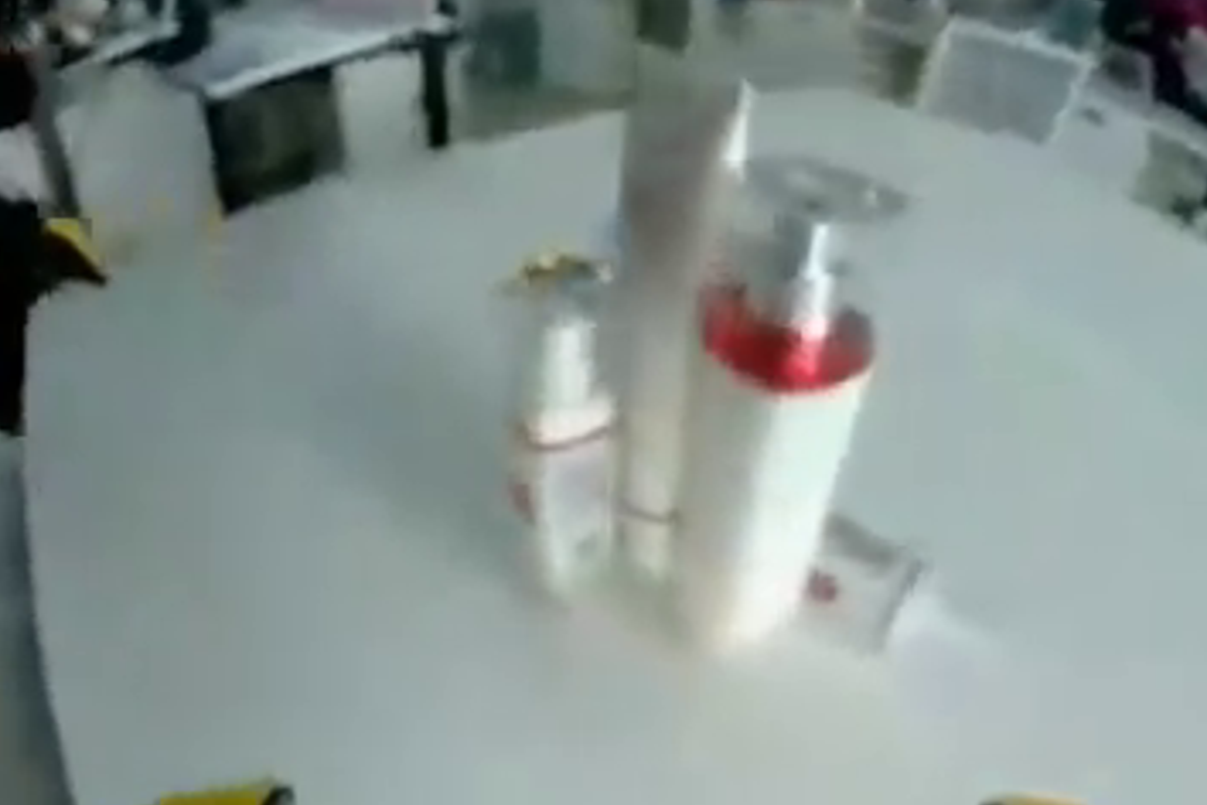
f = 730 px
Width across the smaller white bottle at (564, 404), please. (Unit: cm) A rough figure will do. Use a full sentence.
The real width of the smaller white bottle at (564, 404) is roughly 3 centimeters.
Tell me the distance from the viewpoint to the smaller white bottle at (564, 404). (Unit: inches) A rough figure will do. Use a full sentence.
The camera sees the smaller white bottle at (564, 404) at a depth of 8 inches.
